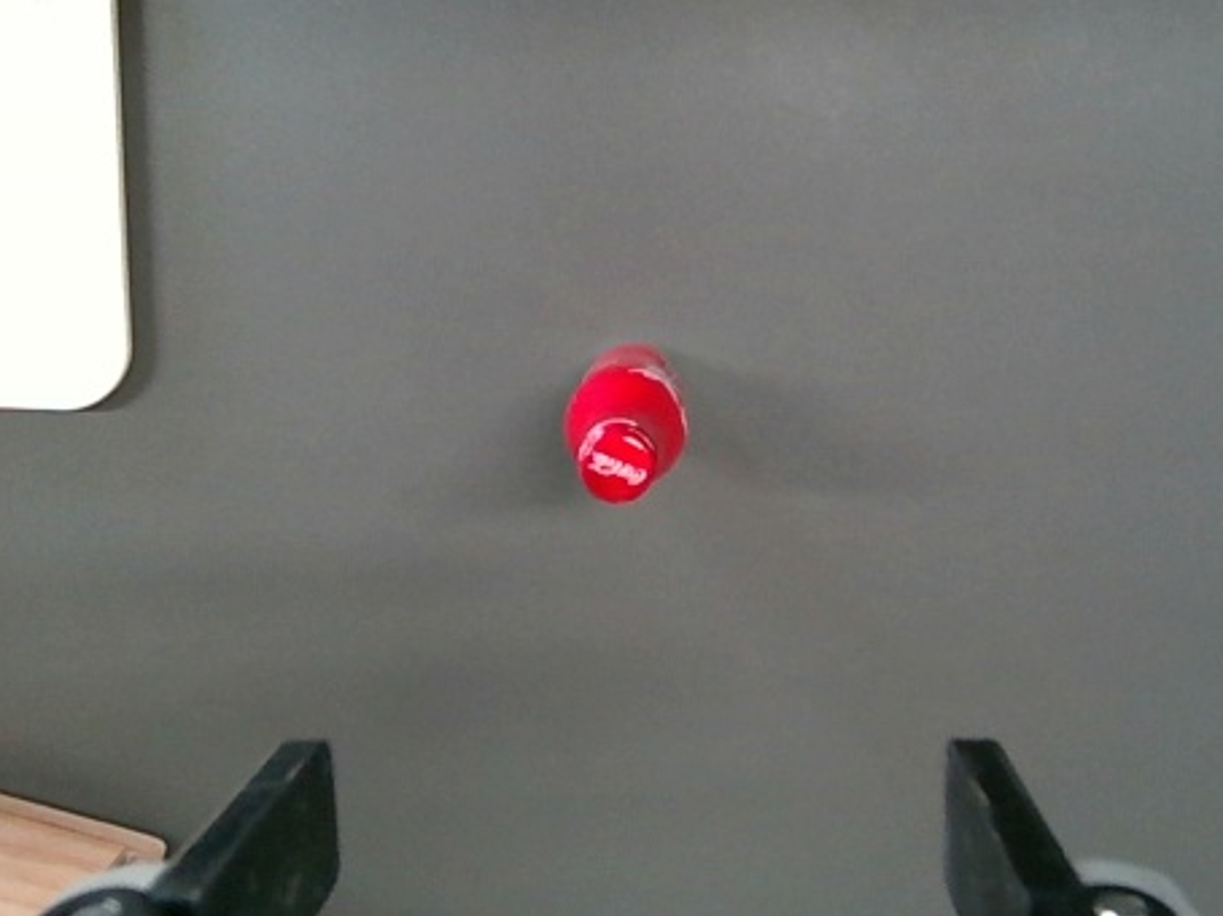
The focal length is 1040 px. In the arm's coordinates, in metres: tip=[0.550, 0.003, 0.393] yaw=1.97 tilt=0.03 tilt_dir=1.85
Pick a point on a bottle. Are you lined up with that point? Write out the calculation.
Bottle: at (623, 427)
Where the gripper would land: (650, 461)
Gap right in the picture ≈ -0.010 m
Gap up in the picture ≈ 0.012 m
Picture right, in the arm's axes = (cos(yaw), sin(yaw)) = (cos(1.97), sin(1.97)) = (-0.389, 0.921)
Picture up, in the arm's axes = (-sin(yaw), cos(yaw)) = (-0.921, -0.389)
Move = gap right × picture right + gap up × picture up = -0.010 × (-0.389, 0.921) + 0.012 × (-0.921, -0.389) = (-0.007, -0.014) m
New position = tip + move = (0.550, 0.003) + (-0.007, -0.014) = (0.543, -0.011) m
Length of the move = √((-0.007)² + (-0.014)²) = 0.016 m
Lined up (within 0.02 m)? 0.016 < 0.02, so yes
